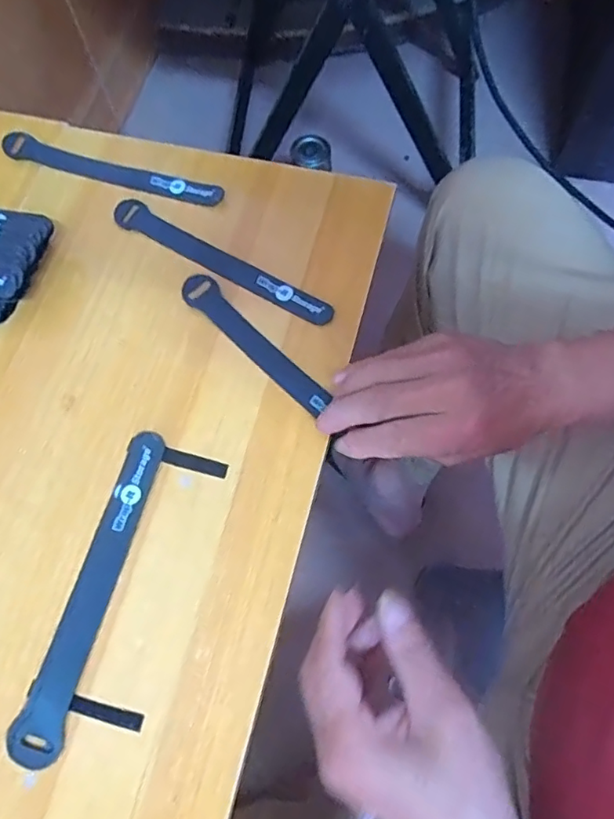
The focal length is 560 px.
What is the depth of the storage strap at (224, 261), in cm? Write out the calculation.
Endpoints: (115, 207), (332, 316)
True size ≈ 18.7 cm
Size in the image = √((332 - 115)² + (316 - 207)²) = 243 px
Distance = focal length × true size / size in the image = 560 × 18.7 / 243 = 43.1 cm
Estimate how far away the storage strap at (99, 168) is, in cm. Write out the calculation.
Endpoints: (1, 141), (221, 201)
True size ≈ 18.9 cm
Size in the image = √((221 - 1)² + (201 - 141)²) = 228 px
Distance = focal length × true size / size in the image = 560 × 18.9 / 228 = 46.4 cm
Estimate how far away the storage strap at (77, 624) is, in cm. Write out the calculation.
Endpoints: (161, 441), (23, 768)
True size ≈ 22.2 cm
Size in the image = √((161 - 23)² + (768 - 441)²) = 355 px
Distance = focal length × true size / size in the image = 560 × 22.2 / 355 = 35.0 cm
